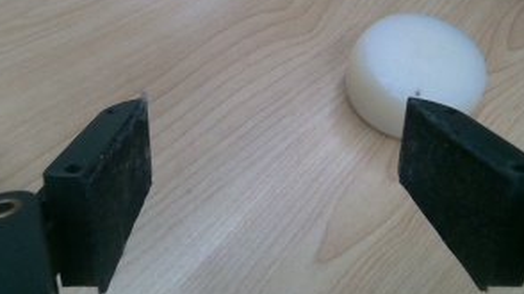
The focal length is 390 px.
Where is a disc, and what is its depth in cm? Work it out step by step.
Location: (416, 70)
Edge pixels: (348, 93), (476, 47)
Size in the image = sqrt((476 - 348)^2 + (93 - 47)^2) = 136 px
True size ≈ 6.6 cm
Depth = focal length * true size / size in the image = 390 * 6.6 / 136 = 18.9 cm
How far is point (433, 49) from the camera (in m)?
0.188
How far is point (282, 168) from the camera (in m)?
0.195
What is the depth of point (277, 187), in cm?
19.0
